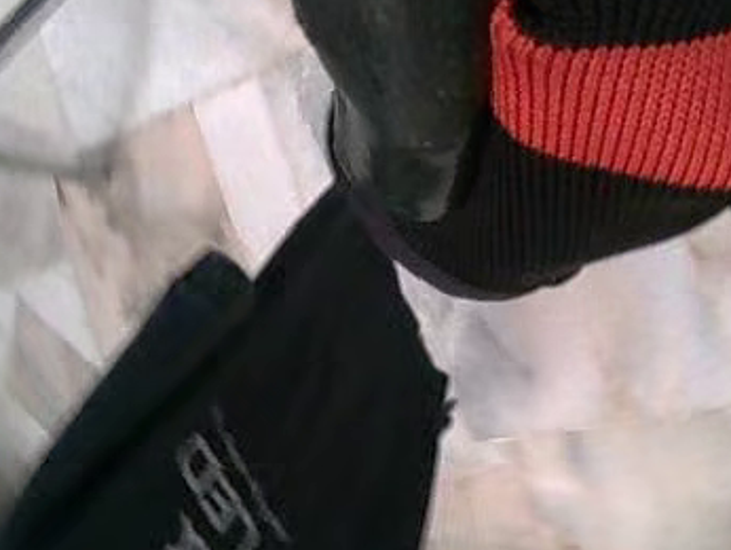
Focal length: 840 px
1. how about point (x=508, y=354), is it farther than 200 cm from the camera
nope
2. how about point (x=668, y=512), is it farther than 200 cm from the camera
nope
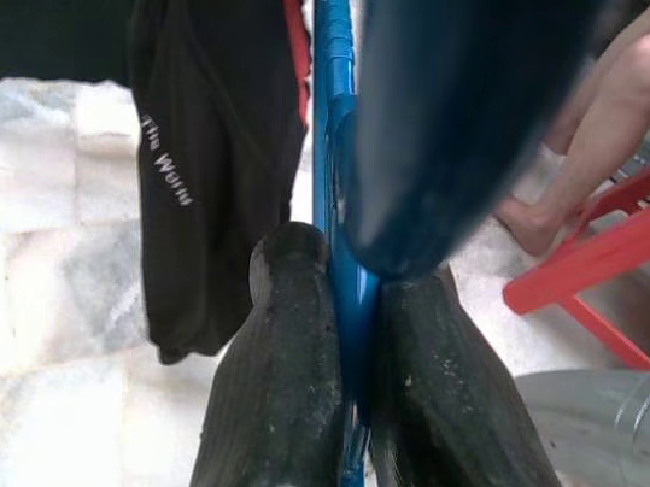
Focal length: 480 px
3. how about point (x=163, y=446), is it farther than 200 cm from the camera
nope
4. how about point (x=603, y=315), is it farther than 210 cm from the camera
nope
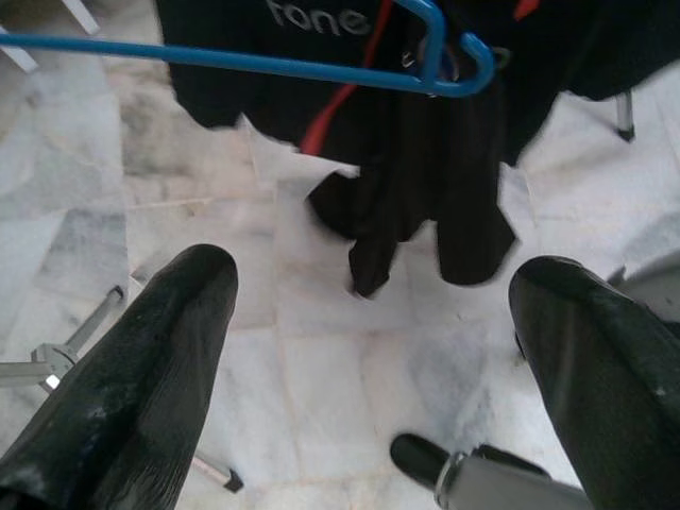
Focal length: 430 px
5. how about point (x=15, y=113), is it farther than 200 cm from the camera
nope
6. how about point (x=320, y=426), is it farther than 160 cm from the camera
nope
